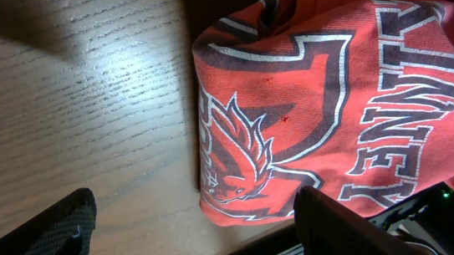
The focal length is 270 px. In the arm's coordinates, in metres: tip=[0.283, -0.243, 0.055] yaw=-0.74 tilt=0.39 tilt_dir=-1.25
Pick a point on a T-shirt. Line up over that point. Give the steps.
T-shirt: pixel (329, 65)
Where the gripper would land: (153, 98)
Error right in the image: about 0.065 m
Error up in the image: about 0.032 m
Image right, in the arm's axes = (cos(yaw), sin(yaw)) = (cos(-0.74), sin(-0.74)) = (0.738, -0.674)
Image up, in the arm's axes = (-sin(yaw), cos(yaw)) = (0.674, 0.738)
Move = error right * image right + error up * image up = 0.065 * (0.738, -0.674) + 0.032 * (0.674, 0.738) = (0.070, -0.020) m
New position = tip + move = (0.283, -0.243) + (0.070, -0.020) = (0.353, -0.263) m
Length of the move = sqrt(0.070^2 + (-0.020)^2) = 0.073 m
Lined up before moving (within 0.02 m)? 0.073 >= 0.02, so no
